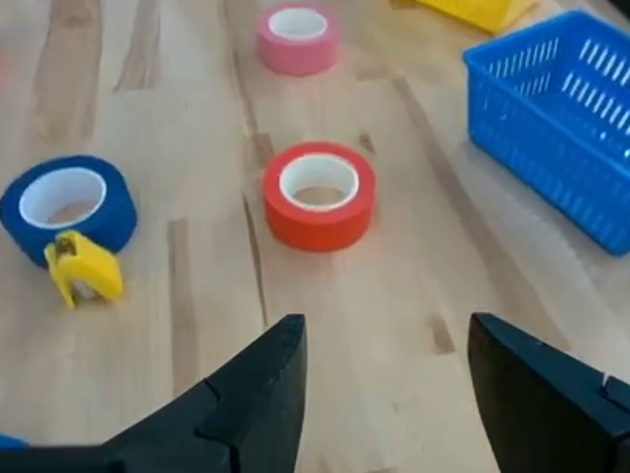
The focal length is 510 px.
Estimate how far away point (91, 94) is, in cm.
34.8
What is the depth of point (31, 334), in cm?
23.6
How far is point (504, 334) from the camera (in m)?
0.099
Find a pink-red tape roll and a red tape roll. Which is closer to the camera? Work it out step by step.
Pink-red tape roll: pixel (297, 28), depth ≈ 38.3 cm
Red tape roll: pixel (317, 164), depth ≈ 29.0 cm
Comparison: 29.0 < 38.3
Closer: red tape roll
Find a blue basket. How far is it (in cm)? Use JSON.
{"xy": [608, 125], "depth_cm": 34.5}
